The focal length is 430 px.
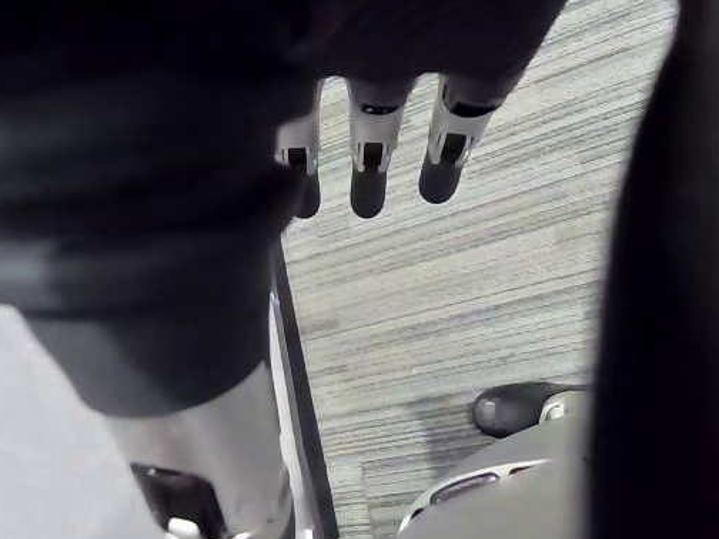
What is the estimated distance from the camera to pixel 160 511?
66 millimetres

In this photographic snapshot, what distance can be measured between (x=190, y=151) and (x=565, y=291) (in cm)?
62.9

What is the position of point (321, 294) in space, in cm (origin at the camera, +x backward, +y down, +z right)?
(-71.3, 4.1, -6.4)

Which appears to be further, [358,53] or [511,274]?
[511,274]

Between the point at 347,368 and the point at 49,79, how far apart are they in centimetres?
64.9

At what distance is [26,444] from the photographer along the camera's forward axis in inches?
10.30

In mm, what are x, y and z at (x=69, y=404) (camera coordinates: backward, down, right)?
(-301, 101, -220)

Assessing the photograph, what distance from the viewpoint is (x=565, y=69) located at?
689mm

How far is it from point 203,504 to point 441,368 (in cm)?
58.4

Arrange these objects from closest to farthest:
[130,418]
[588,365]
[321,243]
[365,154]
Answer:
1. [130,418]
2. [365,154]
3. [588,365]
4. [321,243]

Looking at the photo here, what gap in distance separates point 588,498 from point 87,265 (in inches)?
6.80

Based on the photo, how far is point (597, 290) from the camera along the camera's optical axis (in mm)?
591

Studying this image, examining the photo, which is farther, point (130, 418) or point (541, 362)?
point (541, 362)

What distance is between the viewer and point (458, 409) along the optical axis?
60.1cm

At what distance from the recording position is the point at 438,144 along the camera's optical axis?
161 mm

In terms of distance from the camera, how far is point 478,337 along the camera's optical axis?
0.620 metres

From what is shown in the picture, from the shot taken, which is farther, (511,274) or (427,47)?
(511,274)

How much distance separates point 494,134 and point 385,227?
210mm

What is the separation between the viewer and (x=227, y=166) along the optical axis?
2.02 inches

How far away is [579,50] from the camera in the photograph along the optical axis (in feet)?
2.264

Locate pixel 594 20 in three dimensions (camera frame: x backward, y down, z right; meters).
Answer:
(-0.696, -0.362, 0.341)

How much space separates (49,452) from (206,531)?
0.959 ft

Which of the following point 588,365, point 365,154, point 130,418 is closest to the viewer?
point 130,418
